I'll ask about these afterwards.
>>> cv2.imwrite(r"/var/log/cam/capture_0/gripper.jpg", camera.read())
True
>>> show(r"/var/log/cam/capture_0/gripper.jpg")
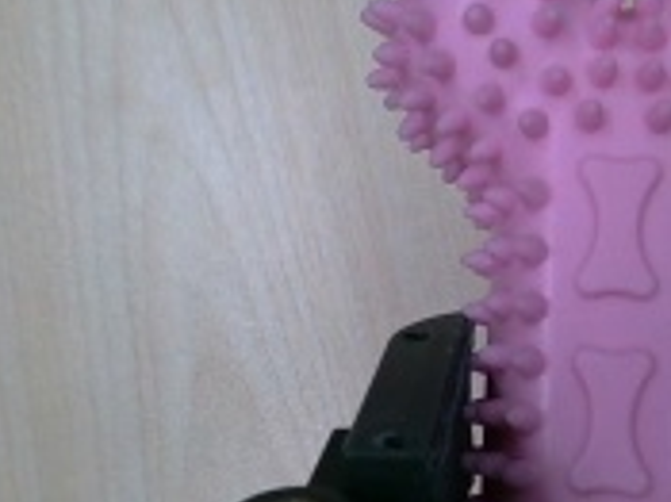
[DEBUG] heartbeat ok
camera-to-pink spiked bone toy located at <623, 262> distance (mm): 70
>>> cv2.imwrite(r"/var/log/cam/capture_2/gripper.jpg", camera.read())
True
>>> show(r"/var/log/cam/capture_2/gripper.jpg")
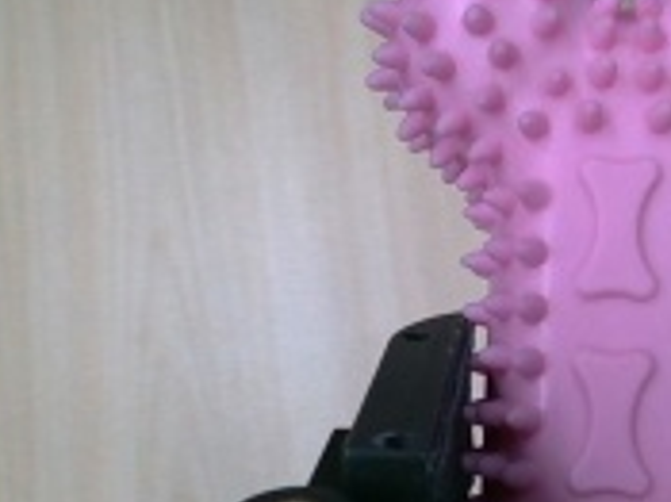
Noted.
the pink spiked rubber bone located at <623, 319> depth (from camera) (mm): 71
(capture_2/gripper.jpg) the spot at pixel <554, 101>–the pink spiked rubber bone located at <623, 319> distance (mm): 22
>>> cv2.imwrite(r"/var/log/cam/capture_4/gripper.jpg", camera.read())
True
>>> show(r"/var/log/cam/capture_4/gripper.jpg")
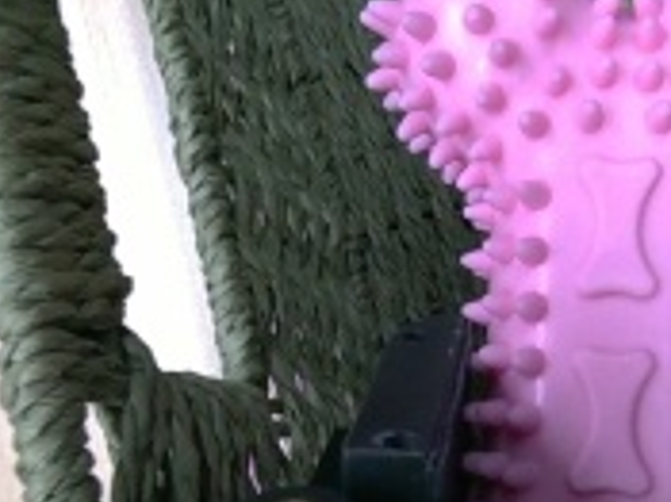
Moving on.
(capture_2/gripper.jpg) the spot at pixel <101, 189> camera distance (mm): 313
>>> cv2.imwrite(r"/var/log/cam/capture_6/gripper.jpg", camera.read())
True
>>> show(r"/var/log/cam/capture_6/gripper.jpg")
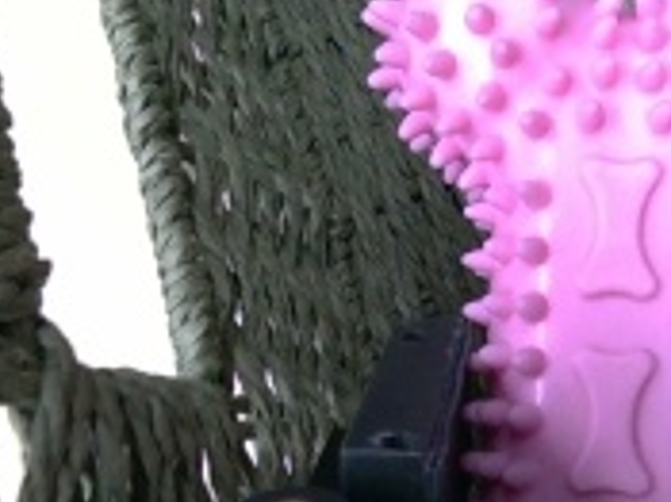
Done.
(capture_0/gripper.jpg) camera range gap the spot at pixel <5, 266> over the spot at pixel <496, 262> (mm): 98
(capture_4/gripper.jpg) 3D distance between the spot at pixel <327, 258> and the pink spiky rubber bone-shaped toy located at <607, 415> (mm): 121
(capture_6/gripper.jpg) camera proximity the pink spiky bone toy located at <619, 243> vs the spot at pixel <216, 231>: pink spiky bone toy located at <619, 243>
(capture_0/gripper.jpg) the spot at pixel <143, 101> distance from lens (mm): 172
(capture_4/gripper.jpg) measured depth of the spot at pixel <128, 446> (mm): 97
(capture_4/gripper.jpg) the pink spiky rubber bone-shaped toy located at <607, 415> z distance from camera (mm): 69
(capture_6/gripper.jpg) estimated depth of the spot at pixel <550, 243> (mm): 73
